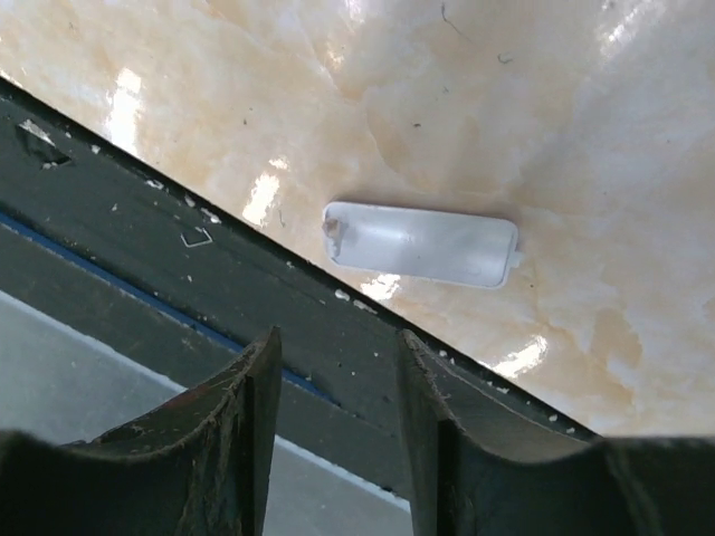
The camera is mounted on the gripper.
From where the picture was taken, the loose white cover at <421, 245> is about 6.2 inches away.
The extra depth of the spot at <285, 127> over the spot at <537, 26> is 1.3 inches.
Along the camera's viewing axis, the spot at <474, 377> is 7.6 inches out.
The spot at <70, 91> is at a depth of 6.0 inches.
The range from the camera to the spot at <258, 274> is 7.3 inches.
